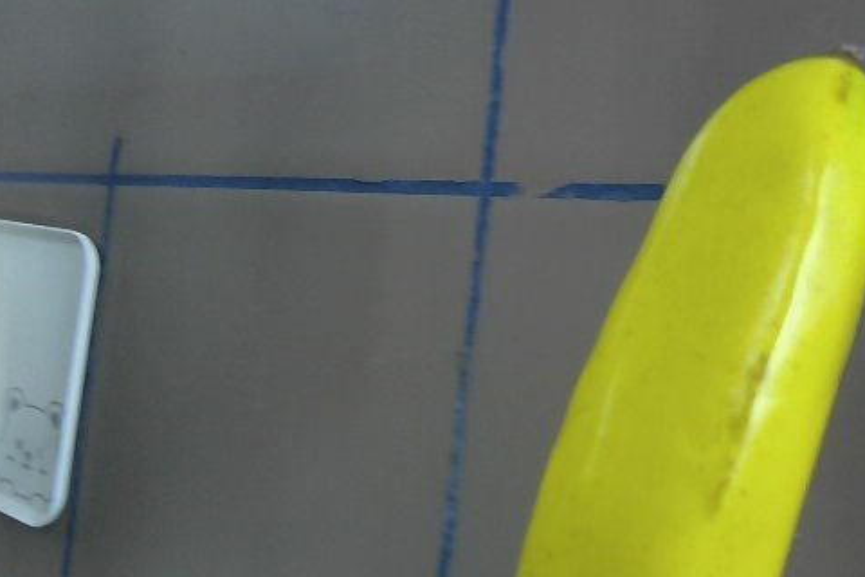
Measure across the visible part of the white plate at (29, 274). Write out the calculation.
Actual size ≈ 28.0 cm
Edges: (29, 224), (29, 523)
Size in pixels = 523 - 224 = 299 px
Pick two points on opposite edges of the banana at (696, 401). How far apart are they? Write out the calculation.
Actual size ≈ 3.7 cm
Edges: (584, 369), (821, 438)
Size in pixels = √((821 - 584)² + (438 - 369)²) = 247 px
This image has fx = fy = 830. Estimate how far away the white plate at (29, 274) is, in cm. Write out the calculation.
Depth = focal length × actual size / size in pixels = 830 × 28.0 / 299 = 77.7 cm
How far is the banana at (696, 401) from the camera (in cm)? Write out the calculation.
Depth = focal length × actual size / size in pixels = 830 × 3.7 / 247 = 12.4 cm
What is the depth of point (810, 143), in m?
0.125
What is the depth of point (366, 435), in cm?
57.8
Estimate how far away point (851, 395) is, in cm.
42.6
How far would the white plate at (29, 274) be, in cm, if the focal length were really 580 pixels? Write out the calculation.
Depth = focal length × actual size / size in pixels = 580 × 28.0 / 299 = 54.3 cm
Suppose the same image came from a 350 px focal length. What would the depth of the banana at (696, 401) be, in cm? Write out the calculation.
Depth = focal length × actual size / size in pixels = 350 × 3.7 / 247 = 5.2 cm
